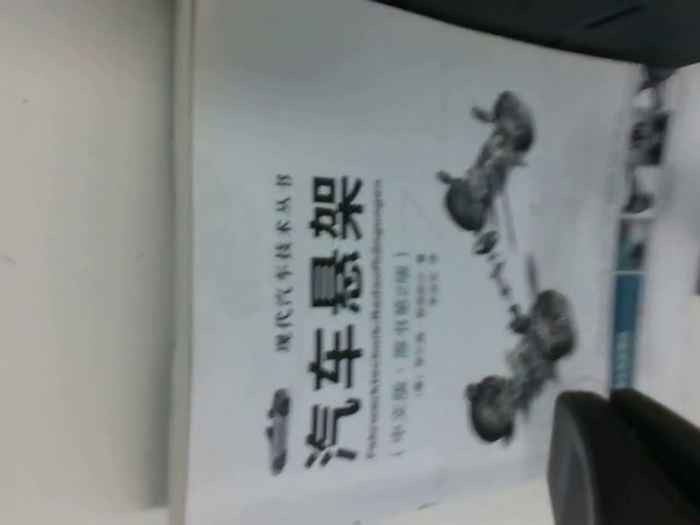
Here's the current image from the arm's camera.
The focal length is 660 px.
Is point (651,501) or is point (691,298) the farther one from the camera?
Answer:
Point (691,298).
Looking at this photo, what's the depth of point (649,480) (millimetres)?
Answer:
Roughly 81 mm.
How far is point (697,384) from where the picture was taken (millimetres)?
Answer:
Roughly 352 mm.
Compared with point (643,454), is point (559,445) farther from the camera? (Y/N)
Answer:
Y.
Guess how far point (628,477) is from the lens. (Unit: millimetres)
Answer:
Roughly 82 mm.
